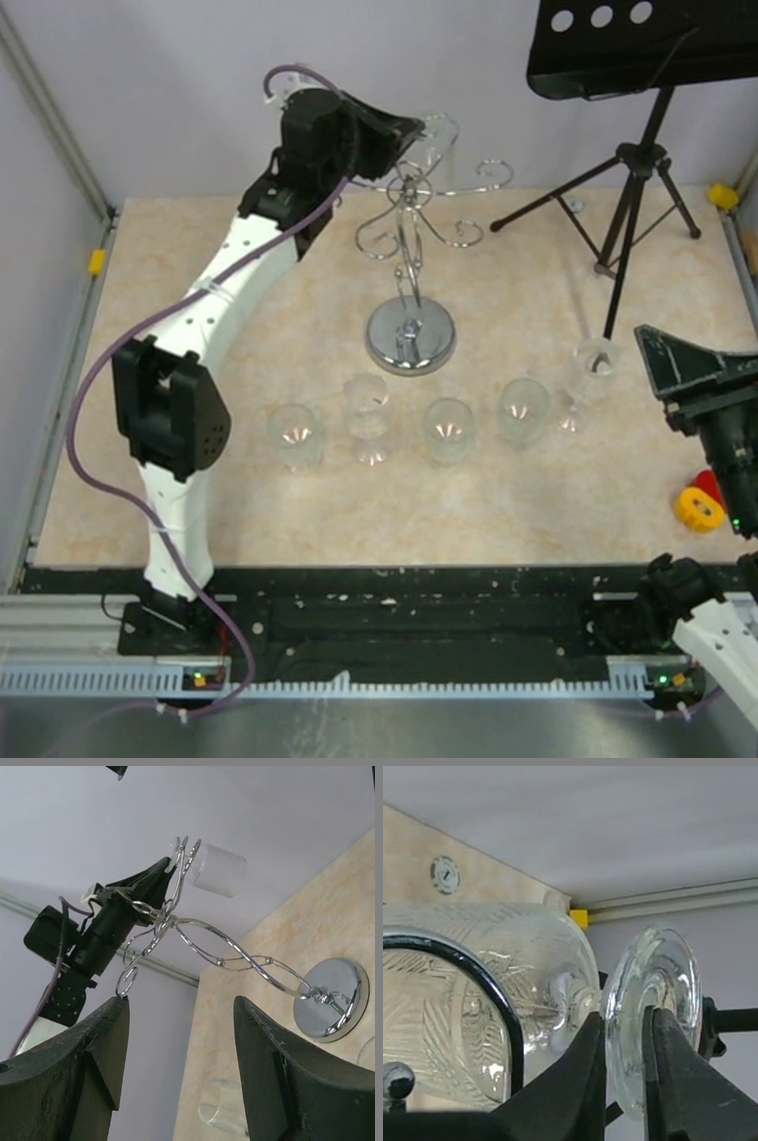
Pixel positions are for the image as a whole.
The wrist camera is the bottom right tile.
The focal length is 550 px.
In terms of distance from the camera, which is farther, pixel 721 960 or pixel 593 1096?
pixel 721 960

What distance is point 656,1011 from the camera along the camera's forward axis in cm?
14.5

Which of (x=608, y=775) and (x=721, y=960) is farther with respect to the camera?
(x=721, y=960)

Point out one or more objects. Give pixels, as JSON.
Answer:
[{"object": "patterned wine glass", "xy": [452, 1000]}]

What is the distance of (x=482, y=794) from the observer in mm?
527

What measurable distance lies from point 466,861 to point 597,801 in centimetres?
17.3

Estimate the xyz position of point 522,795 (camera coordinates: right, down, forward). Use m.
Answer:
(-0.044, -0.148, 0.528)

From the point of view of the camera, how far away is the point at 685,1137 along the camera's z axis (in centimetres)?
6.7

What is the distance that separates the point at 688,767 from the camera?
476 millimetres

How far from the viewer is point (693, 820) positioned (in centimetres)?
57.8

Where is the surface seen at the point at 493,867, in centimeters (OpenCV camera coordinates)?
(-8.9, -10.2, 67.3)

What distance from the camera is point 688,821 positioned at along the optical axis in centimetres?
57.8

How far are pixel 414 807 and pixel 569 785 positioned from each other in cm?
15.2

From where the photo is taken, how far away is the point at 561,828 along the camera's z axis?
60.0cm

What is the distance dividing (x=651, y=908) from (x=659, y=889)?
0.035 meters

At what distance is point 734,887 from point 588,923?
233mm

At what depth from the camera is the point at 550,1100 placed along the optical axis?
0.086m

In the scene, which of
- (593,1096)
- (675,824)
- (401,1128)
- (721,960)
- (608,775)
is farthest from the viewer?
(721,960)
